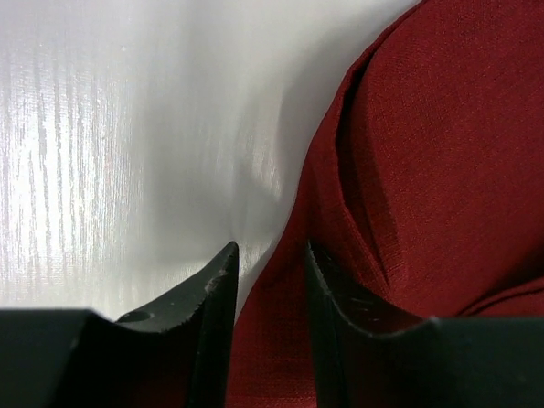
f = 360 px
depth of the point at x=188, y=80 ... 0.123 m
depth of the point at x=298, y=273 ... 0.152 m
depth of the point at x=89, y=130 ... 0.119 m
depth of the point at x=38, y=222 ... 0.123 m
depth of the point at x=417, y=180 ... 0.158 m
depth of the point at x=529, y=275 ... 0.212 m
